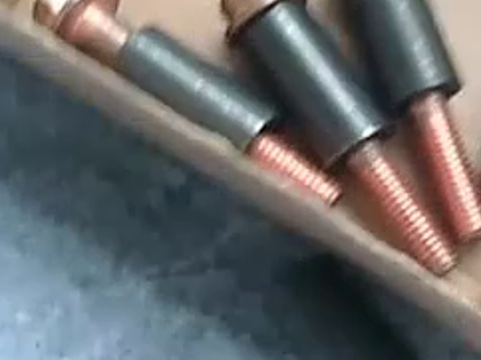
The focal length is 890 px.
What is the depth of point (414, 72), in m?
0.18
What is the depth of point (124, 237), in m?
0.19
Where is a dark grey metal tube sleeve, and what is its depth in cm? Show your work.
Location: (156, 62)
Endpoints: (123, 44), (265, 128)
Size in pixels = sqrt((265 - 123)^2 + (128 - 44)^2) = 165 px
Physical size ≈ 3.4 cm
Depth = focal length * physical size / size in pixels = 890 * 3.4 / 165 = 18.3 cm
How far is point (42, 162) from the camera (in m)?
0.20
